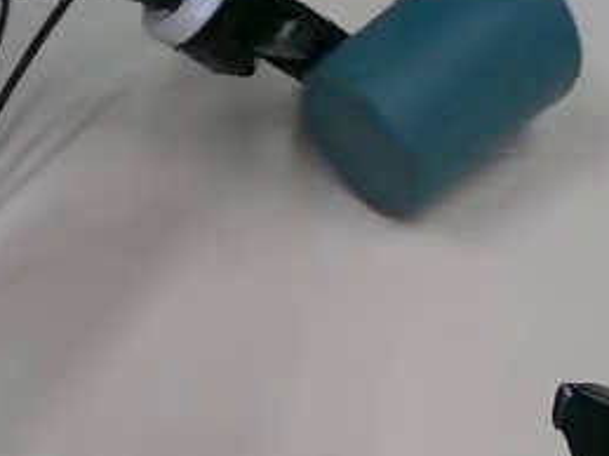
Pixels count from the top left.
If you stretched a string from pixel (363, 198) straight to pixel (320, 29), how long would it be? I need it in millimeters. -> 77 mm
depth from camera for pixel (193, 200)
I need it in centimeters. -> 44.7 cm
